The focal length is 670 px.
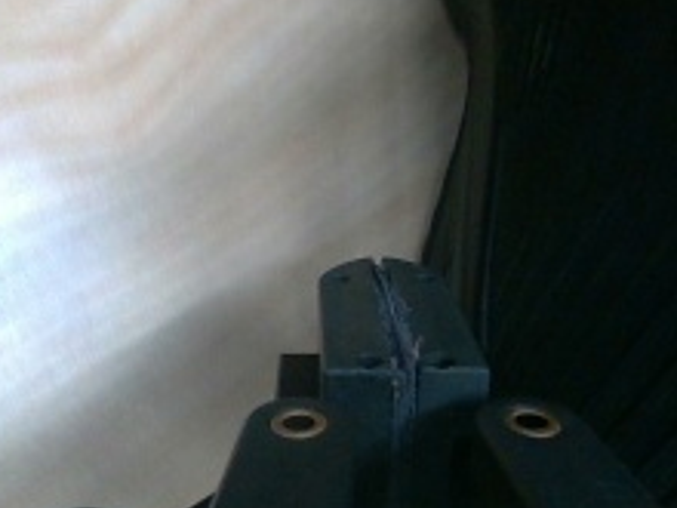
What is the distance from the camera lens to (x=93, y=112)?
0.16 m

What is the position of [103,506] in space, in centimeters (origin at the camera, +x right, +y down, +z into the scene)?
(-4.9, 5.3, 13.5)

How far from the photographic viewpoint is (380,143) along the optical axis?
0.17 meters

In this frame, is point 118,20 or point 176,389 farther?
point 118,20

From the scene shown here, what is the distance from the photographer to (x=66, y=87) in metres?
0.16

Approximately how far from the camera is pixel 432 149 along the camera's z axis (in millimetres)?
166

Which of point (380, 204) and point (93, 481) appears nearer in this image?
point (93, 481)

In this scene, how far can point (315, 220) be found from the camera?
0.16 meters

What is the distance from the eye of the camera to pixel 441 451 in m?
0.08

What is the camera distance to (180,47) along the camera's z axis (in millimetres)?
165

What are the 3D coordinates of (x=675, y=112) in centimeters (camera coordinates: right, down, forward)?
(7.9, -3.3, 16.2)

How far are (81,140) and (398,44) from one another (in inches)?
3.20

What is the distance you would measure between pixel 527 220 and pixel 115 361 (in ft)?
0.32

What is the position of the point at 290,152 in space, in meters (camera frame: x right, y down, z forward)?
(-0.012, -0.024, 0.161)

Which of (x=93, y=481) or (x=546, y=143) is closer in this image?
(x=93, y=481)

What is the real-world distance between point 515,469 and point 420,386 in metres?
0.02

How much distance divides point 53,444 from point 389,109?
10.9cm

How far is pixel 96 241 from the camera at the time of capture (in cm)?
15.0

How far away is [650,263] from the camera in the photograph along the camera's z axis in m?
0.15

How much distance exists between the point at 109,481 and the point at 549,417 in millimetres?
98

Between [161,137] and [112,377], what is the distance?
5.7 centimetres
